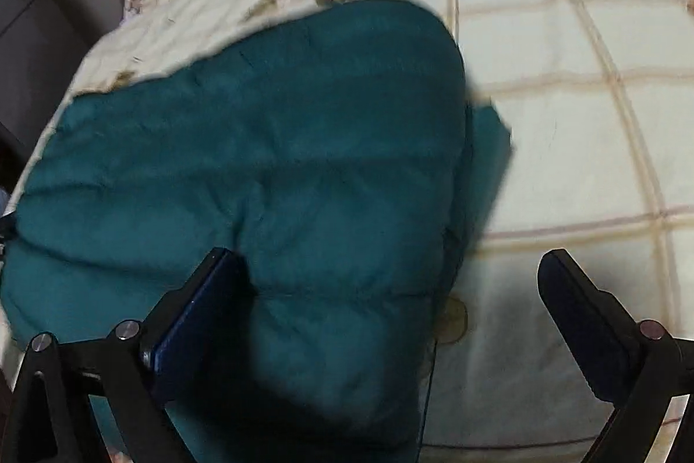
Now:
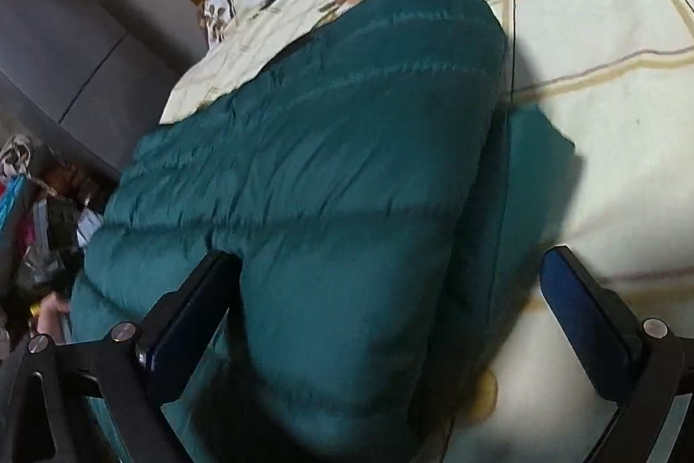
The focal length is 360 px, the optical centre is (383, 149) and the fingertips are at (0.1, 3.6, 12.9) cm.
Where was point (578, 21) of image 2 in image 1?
[511, 44]
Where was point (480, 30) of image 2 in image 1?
[450, 44]
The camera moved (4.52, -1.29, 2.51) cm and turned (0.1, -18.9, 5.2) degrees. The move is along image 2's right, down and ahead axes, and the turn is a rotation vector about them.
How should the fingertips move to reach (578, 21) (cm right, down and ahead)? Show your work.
Same point in image 1: (511, 44)
Lens distortion: too large to triangulate
Depth ~ 16.2 cm
Right of the camera ~ 10.3 cm
Down from the camera ~ -6.8 cm
From the fingertips = (right, down, depth) - fingertips = (10.3, -6.8, 16.2) - (0.1, 3.6, 12.9) = (10.2, -10.4, 3.3) cm
Between the fingers? no
